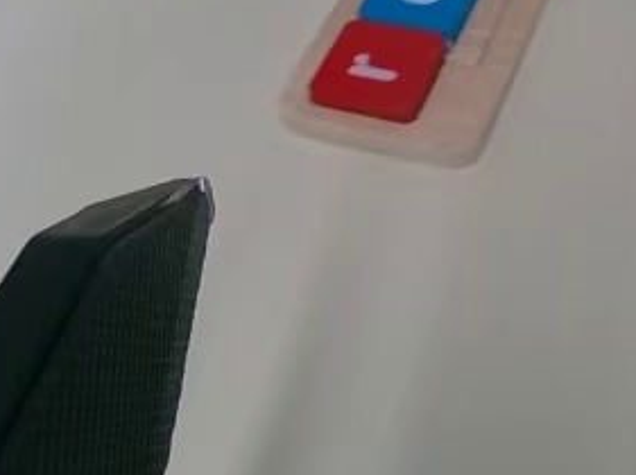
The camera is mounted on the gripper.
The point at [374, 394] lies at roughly 20 centimeters from the camera.
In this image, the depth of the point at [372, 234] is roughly 22 centimeters.
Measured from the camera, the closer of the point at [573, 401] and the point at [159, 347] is the point at [159, 347].
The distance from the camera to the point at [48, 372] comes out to 7 centimeters.
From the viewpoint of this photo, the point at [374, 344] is 20 centimeters away.
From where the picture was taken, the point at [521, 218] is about 21 centimeters away.
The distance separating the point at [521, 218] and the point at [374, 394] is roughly 5 centimeters.
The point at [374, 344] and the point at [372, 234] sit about 3 centimeters from each other.
